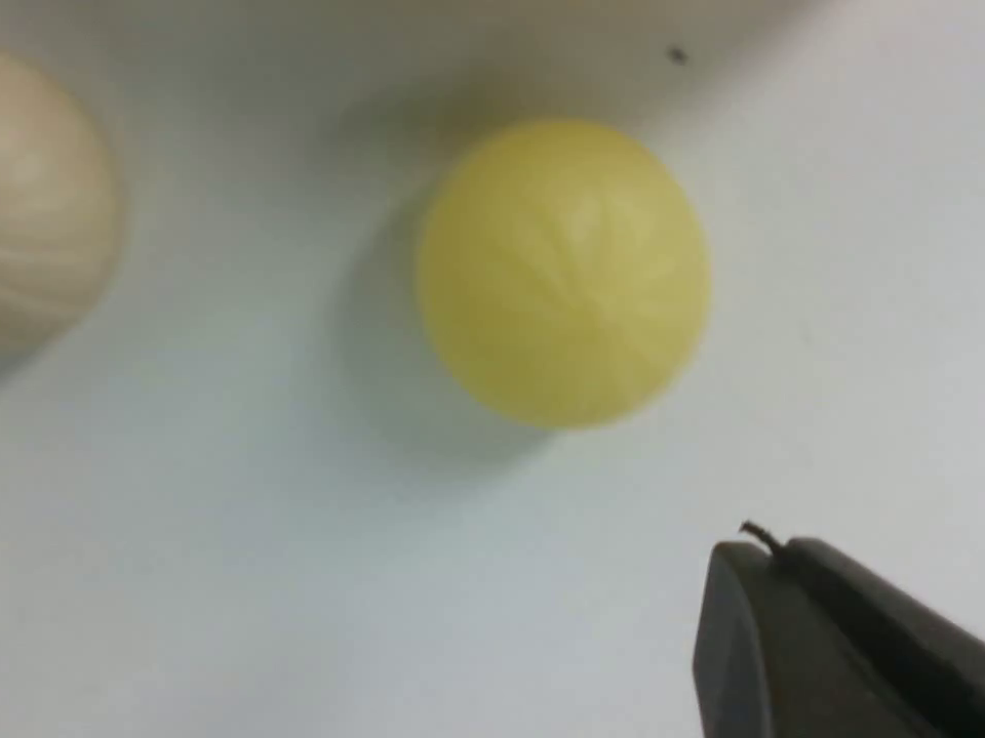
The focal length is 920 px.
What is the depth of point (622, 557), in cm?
21.0
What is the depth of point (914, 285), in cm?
20.4
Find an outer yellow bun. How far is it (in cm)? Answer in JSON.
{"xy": [560, 254], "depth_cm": 15.4}
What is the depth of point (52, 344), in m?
0.189
